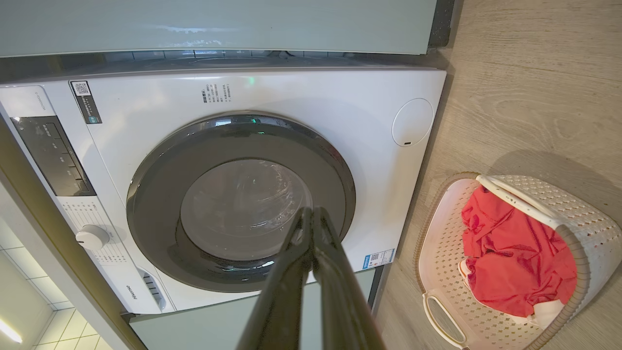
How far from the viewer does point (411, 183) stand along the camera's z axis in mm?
647

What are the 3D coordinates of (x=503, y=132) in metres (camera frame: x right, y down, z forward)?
(0.368, -0.078, 0.443)

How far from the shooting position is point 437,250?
49.5 centimetres

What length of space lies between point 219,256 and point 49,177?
0.37m

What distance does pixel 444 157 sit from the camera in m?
0.59

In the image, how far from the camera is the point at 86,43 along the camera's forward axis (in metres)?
0.35

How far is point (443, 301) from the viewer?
0.46 m

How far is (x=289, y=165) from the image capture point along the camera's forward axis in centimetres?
49.6

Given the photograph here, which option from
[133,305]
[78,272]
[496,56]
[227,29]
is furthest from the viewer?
[133,305]

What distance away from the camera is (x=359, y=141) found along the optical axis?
0.54m

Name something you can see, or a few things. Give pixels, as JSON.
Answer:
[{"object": "basket", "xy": [578, 204]}]

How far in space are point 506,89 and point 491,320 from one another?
0.42 metres

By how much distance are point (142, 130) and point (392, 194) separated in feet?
1.91

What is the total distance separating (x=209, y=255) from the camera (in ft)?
1.93

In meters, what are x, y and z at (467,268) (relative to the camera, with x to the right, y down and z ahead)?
(0.328, 0.196, 0.485)

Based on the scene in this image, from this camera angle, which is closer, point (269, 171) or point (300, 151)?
point (300, 151)

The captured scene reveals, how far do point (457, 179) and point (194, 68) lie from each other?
474 mm

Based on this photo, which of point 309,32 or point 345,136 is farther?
point 345,136
